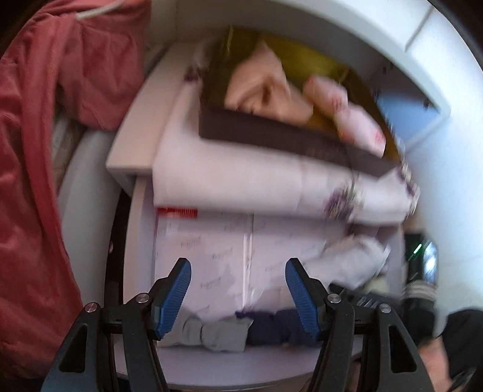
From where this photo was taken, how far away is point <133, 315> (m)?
Its depth is about 0.057m.
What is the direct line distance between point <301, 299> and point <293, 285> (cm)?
Roughly 1.2cm in a straight line.
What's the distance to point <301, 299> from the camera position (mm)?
The camera is 78mm from point <301, 299>.
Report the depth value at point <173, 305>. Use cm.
It's roughly 7.4cm from the lens.
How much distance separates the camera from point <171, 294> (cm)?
Its depth is about 7.4cm.
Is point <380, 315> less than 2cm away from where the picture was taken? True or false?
False.
